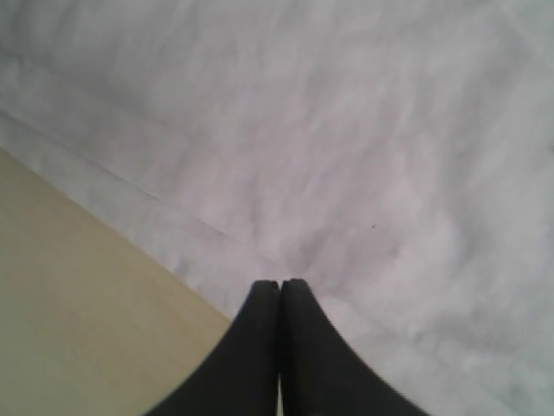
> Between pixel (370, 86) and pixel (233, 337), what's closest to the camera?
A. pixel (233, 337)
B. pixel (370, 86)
A
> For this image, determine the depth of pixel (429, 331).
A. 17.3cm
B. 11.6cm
A
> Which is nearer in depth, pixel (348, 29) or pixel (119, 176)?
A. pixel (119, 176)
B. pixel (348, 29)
B
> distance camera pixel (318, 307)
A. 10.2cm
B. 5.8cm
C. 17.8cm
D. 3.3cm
A
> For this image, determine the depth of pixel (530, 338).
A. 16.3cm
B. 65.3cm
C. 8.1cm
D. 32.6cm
A
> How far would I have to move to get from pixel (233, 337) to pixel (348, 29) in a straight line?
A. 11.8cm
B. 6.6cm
A
